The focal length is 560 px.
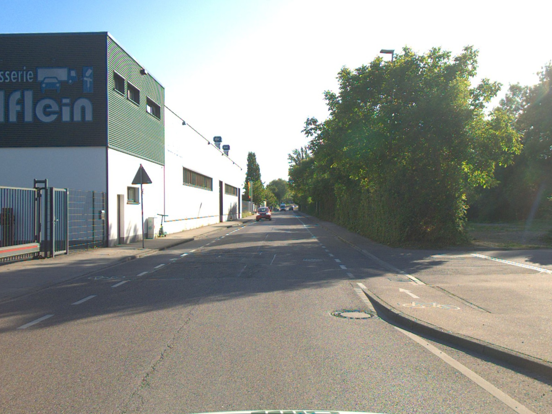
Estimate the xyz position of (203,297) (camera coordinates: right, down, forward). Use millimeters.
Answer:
(-1305, 1534, 9938)

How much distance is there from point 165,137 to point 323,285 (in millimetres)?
22698

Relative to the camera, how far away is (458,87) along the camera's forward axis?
21.8m

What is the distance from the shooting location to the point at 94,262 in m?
16.8

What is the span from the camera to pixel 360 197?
3740cm

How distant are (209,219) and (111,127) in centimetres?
2823

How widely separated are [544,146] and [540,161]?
169 cm

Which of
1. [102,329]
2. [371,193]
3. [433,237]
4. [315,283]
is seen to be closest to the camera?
[102,329]

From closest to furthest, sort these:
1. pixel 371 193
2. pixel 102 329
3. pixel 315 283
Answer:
pixel 102 329 < pixel 315 283 < pixel 371 193

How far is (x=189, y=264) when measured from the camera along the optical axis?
1622cm

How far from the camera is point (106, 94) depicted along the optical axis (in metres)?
22.2

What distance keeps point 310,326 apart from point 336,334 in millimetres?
551

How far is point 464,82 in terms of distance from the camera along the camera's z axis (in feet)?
85.9

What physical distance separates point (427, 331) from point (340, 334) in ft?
3.75

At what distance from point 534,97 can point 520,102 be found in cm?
1134

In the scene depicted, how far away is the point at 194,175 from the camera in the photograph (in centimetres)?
4332

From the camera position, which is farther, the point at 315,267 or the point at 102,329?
the point at 315,267

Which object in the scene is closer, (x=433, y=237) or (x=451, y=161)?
(x=433, y=237)

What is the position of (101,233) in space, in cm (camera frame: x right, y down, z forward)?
(-702, 102, 2227)

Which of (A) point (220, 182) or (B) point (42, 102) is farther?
(A) point (220, 182)

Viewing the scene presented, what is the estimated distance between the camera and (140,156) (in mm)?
26705

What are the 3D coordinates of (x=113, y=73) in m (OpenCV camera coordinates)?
(-6.71, -5.26, 22.87)

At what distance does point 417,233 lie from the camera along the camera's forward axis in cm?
2260
